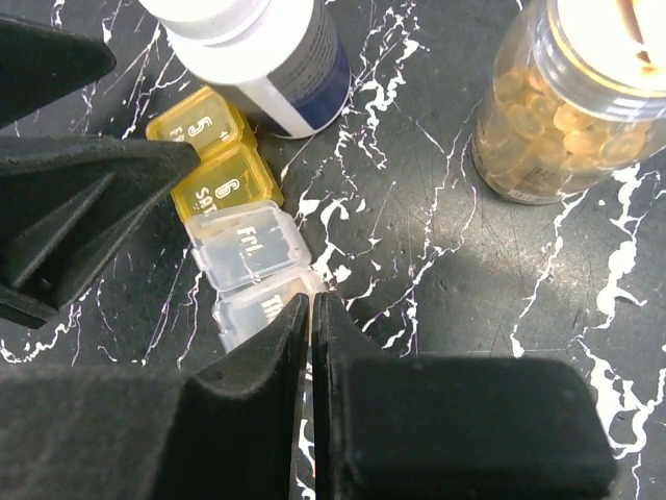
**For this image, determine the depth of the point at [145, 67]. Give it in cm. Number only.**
20.7

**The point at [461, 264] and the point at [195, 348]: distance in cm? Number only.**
12.9

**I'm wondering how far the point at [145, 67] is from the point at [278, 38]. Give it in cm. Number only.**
12.2

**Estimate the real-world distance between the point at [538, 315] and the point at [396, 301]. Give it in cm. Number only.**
5.6

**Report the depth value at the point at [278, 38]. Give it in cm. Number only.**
12.0

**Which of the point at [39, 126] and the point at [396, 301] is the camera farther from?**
point at [39, 126]

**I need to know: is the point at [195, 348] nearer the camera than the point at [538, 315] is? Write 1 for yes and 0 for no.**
0

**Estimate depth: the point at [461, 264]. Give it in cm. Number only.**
16.8

